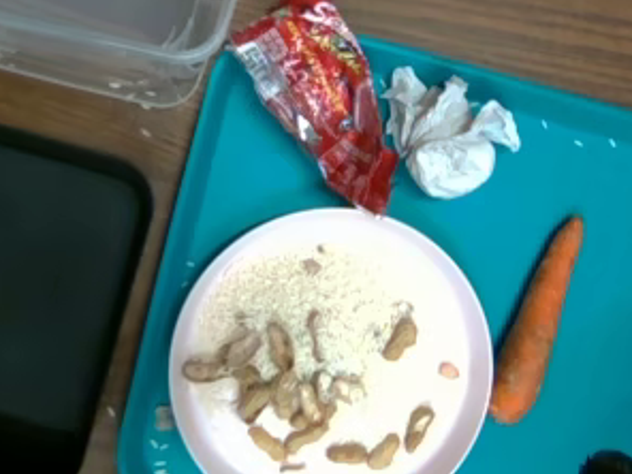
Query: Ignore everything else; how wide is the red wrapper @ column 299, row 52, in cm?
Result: about 5.5 centimetres
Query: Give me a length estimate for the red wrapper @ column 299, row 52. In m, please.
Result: about 0.119 metres
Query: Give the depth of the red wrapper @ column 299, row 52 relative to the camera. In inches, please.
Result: about 15.1 inches
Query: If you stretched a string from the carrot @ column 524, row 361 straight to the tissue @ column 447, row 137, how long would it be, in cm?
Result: about 13.6 centimetres
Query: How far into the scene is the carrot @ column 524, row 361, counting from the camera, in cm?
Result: about 39.7 centimetres
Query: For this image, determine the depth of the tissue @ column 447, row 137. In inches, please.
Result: about 15.4 inches
